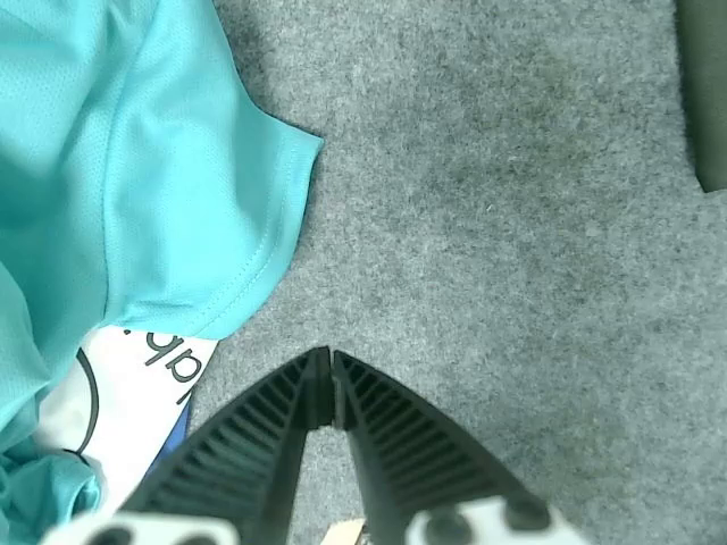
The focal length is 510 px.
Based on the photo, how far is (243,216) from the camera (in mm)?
196

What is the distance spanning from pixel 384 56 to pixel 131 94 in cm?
10.7

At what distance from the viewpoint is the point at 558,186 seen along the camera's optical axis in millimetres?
230

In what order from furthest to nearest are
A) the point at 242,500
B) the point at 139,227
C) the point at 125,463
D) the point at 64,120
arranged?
the point at 125,463
the point at 139,227
the point at 64,120
the point at 242,500

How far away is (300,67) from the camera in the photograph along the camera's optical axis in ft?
0.75

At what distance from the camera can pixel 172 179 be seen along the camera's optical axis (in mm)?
188

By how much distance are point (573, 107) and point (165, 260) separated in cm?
18.4

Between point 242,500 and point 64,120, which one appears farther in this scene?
point 64,120

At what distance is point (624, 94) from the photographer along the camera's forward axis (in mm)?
224

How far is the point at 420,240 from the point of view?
23.5 cm

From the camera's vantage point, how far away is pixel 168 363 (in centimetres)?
21.5

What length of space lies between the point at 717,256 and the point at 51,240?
273 mm

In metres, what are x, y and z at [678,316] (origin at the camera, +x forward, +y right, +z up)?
(0.234, 0.145, -0.019)

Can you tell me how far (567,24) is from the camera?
8.72 inches

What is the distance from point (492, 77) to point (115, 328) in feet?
0.63

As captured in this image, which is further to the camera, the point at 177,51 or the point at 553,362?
the point at 553,362

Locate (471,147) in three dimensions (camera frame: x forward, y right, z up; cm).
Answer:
(22.9, 4.9, 5.6)
